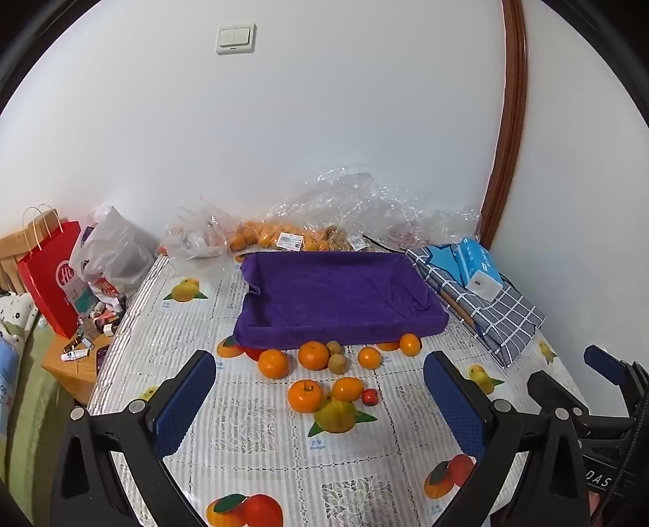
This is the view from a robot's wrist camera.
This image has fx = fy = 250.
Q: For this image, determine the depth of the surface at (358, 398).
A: It's about 30.1 cm away.
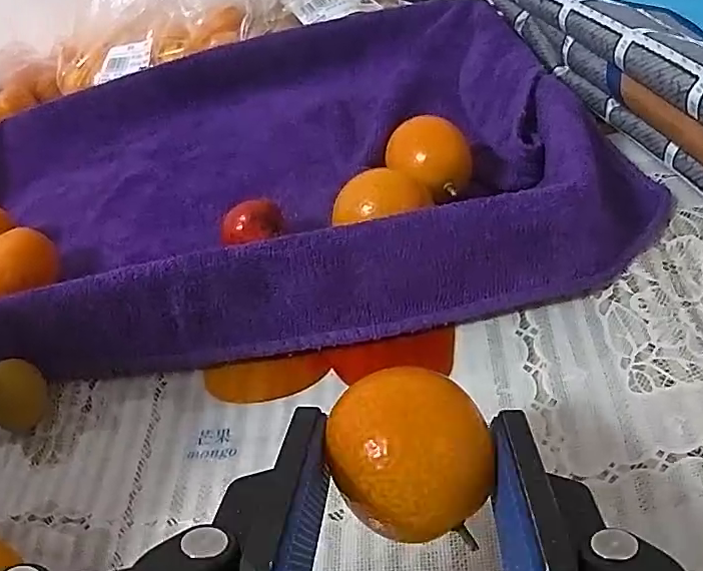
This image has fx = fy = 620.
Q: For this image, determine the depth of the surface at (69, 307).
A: It's about 19.4 cm away.
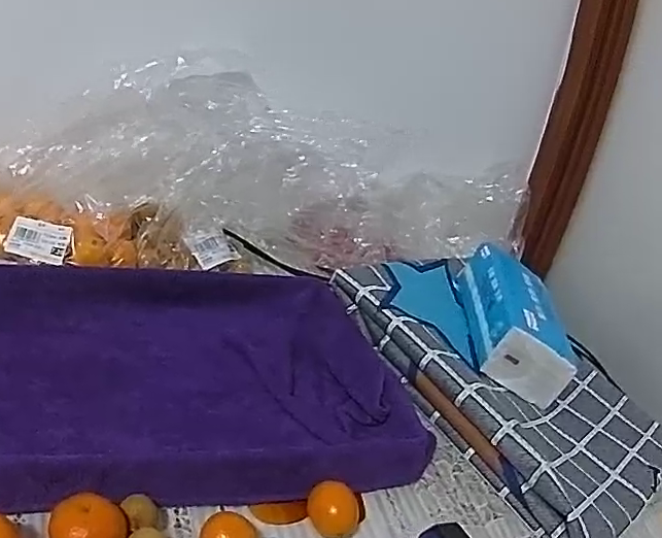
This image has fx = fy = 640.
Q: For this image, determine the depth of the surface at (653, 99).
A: It's about 72.4 cm away.
